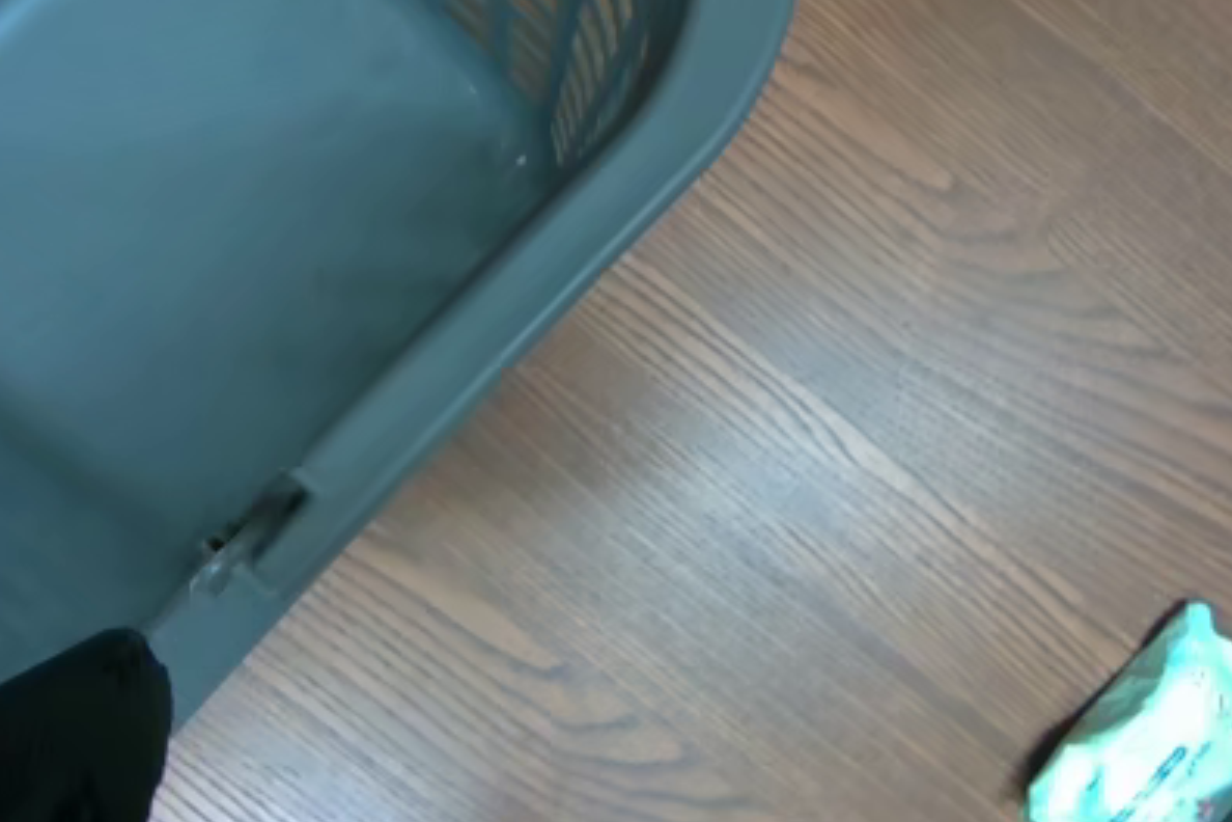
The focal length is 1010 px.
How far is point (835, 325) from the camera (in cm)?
46.8
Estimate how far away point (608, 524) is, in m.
0.451
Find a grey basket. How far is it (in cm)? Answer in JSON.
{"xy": [234, 63], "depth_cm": 43.6}
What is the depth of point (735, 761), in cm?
45.2
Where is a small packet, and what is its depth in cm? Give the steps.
Location: (1168, 751)
Opposite edges: (1096, 698), (1229, 811)
Size in the image = sqrt((1229 - 1096)^2 + (811 - 698)^2) = 175 px
True size: about 7.4 cm
Distance from the camera = focal length * true size / size in the image = 1010 * 7.4 / 175 = 42.7 cm
